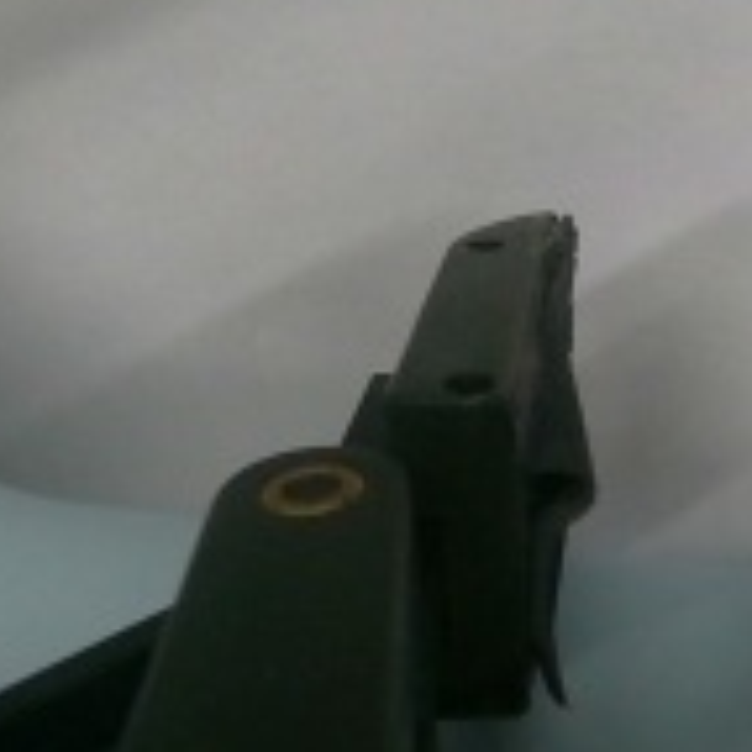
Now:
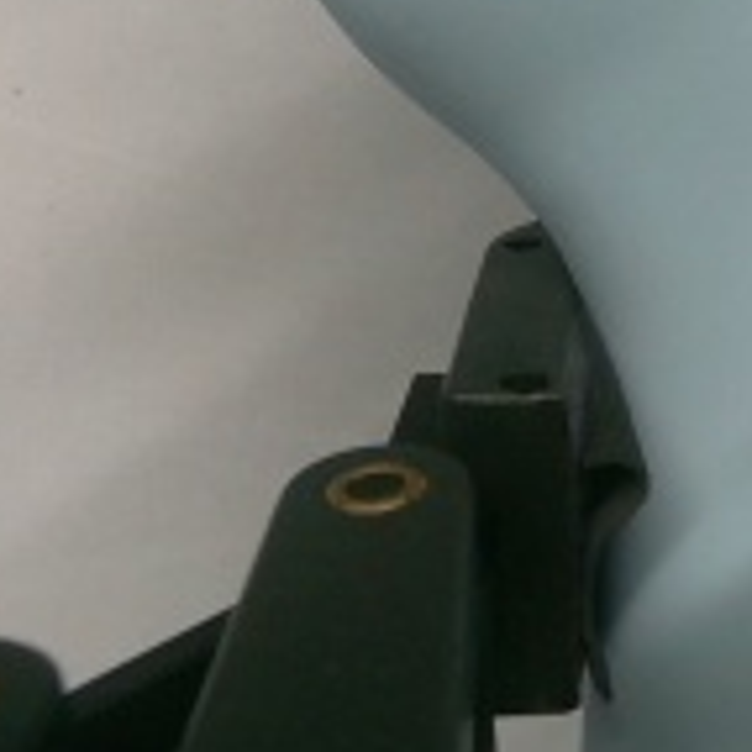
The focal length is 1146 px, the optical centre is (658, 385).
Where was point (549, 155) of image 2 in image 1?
moved
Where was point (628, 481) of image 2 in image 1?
on the gripper
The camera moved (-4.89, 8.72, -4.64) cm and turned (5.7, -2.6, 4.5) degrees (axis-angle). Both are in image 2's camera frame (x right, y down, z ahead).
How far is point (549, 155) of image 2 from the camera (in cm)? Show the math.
Same point in image 1: it moved, so can't triangulate
Depth by eye ≈ 8.0 cm
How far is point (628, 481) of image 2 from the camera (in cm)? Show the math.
Same point in image 1: it moves with the camera, so can't triangulate
Depth by eye ≈ 8.9 cm
